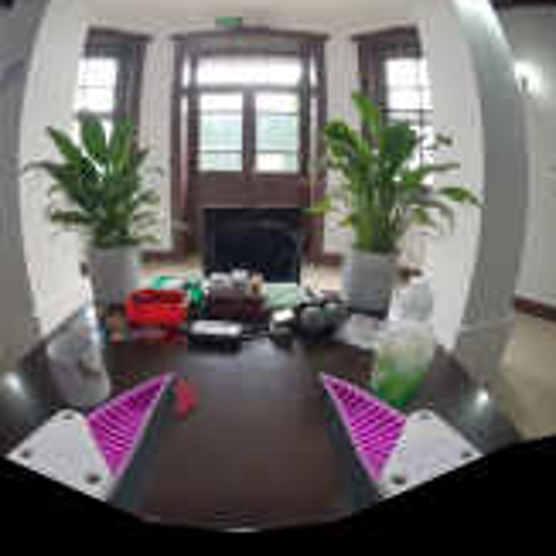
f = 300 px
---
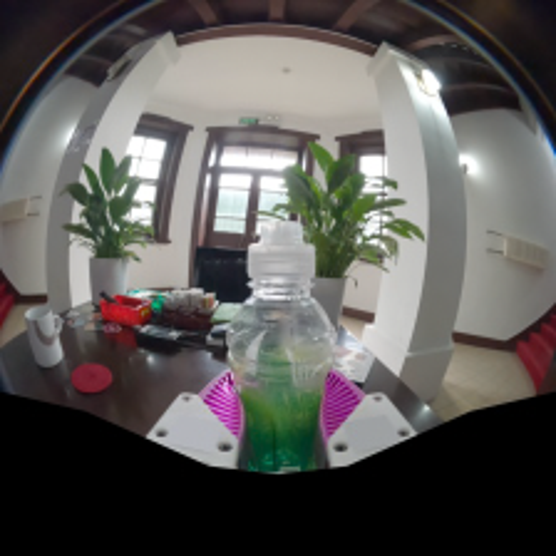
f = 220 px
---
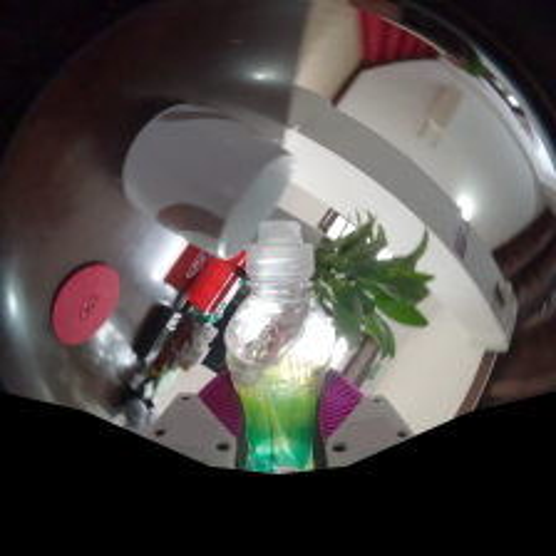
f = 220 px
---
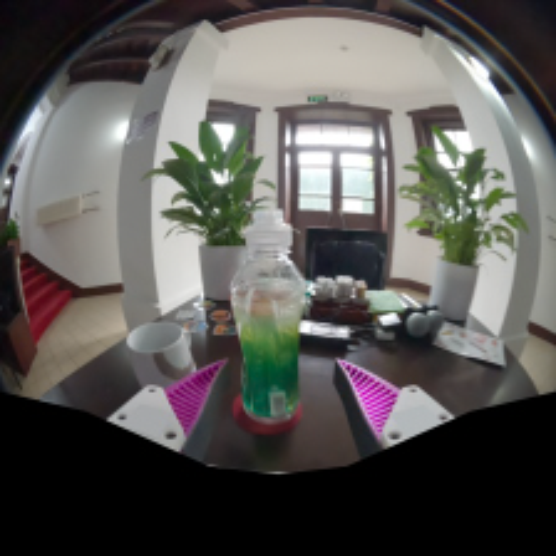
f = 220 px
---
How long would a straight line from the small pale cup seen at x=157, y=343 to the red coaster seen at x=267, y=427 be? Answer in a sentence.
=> Between the small pale cup seen at x=157, y=343 and the red coaster seen at x=267, y=427, the distance is 18.9 centimetres.
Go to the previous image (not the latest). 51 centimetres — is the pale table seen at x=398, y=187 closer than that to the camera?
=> No.
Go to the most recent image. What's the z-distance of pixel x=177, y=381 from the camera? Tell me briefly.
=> Pixel x=177, y=381 has a depth from the camera of 22.1 centimetres.
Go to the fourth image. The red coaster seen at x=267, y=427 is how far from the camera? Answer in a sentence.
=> In camera coordinates, the red coaster seen at x=267, y=427 has a depth of 20.5 centimetres.
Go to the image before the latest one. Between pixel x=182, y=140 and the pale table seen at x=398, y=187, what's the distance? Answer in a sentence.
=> The straight-line distance between pixel x=182, y=140 and the pale table seen at x=398, y=187 is 118.8 centimetres.
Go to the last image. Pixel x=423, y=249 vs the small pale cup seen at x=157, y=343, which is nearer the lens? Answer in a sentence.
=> Between pixel x=423, y=249 and the small pale cup seen at x=157, y=343, the lens is nearest to the small pale cup seen at x=157, y=343.
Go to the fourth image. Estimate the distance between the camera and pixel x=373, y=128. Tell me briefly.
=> The distance from the camera to pixel x=373, y=128 is 270.9 centimetres.
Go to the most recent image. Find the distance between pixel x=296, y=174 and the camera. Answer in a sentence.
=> The estimated depth of pixel x=296, y=174 from the camera is 335.1 centimetres.
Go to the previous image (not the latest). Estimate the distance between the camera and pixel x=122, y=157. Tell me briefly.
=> The range from the camera to pixel x=122, y=157 is 9.4 centimetres.
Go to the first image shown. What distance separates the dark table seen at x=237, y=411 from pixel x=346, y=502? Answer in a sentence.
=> The distance from the dark table seen at x=237, y=411 to pixel x=346, y=502 is 22.0 centimetres.
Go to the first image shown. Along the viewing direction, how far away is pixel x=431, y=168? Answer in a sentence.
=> Seen from the camera, pixel x=431, y=168 lies at a depth of 60.6 centimetres.
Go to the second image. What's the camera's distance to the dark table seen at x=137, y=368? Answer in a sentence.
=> The dark table seen at x=137, y=368 is at a depth of 29.5 centimetres.
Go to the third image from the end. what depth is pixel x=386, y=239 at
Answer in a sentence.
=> The distance from the camera to pixel x=386, y=239 comes out to 57.2 centimetres.
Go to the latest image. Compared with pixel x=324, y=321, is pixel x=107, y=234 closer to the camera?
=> No.
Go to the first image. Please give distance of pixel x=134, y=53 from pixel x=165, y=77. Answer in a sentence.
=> The segment joining pixel x=134, y=53 and pixel x=165, y=77 has a length of 56.6 centimetres.
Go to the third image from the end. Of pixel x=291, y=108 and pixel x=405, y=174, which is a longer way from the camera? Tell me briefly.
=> For pixel x=291, y=108 versus pixel x=405, y=174, the deeper object is pixel x=291, y=108.
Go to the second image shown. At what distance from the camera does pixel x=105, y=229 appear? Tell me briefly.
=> The range from the camera to pixel x=105, y=229 is 50.4 centimetres.
